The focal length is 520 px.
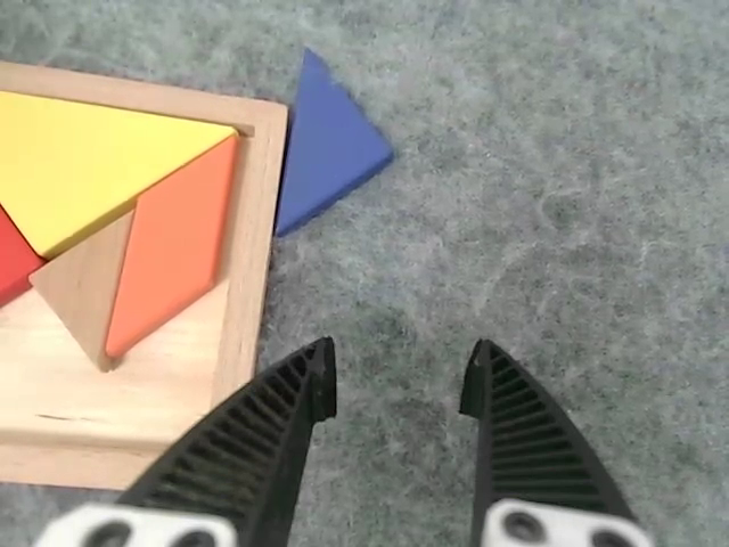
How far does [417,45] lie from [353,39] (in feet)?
0.078

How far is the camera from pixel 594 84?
19.7 centimetres

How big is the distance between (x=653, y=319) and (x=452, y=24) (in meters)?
0.129

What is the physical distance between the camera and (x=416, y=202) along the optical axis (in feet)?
0.583

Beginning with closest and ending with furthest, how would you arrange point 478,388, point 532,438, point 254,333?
point 532,438 → point 478,388 → point 254,333

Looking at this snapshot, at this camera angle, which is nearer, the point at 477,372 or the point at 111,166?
the point at 477,372

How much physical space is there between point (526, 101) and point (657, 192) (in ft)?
0.189

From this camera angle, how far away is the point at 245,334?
0.153m

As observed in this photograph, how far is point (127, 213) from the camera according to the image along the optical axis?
0.158 metres

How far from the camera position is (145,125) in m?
0.162

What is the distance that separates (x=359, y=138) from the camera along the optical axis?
172 millimetres

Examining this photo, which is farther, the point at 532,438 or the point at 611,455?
the point at 611,455

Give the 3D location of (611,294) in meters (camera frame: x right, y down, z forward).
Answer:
(0.086, 0.009, 0.178)

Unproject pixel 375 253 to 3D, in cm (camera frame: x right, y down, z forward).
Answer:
(0.5, -0.5, 17.2)

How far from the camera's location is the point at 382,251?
172 millimetres

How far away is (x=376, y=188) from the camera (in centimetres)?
17.7

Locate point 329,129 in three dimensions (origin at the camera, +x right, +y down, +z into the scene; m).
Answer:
(-0.010, -0.046, 0.172)

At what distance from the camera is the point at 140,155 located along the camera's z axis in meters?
0.160

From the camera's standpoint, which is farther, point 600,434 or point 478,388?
point 600,434

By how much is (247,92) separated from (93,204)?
63mm

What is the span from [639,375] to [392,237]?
0.095m

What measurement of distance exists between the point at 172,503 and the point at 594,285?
15.0 centimetres

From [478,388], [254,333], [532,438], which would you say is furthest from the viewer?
[254,333]
